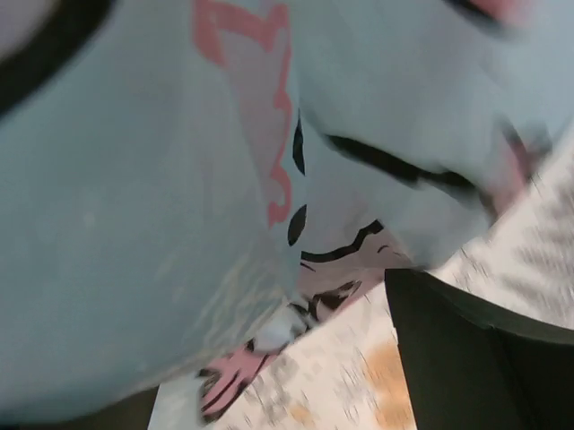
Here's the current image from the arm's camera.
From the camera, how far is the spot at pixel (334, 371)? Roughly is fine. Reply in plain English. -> The z-distance from the camera to the spot at pixel (334, 371) is 23 cm.
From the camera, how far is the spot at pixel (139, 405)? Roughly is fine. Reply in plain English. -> The z-distance from the camera to the spot at pixel (139, 405) is 10 cm.
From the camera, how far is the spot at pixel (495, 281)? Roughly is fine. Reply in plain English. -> The z-distance from the camera to the spot at pixel (495, 281) is 20 cm.
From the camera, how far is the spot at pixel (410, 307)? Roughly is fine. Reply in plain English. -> The z-distance from the camera to the spot at pixel (410, 307) is 12 cm.
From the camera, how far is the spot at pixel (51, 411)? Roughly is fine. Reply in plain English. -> The z-distance from the camera to the spot at pixel (51, 411) is 7 cm.
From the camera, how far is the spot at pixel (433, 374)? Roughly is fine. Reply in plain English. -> The z-distance from the camera to the spot at pixel (433, 374) is 10 cm.
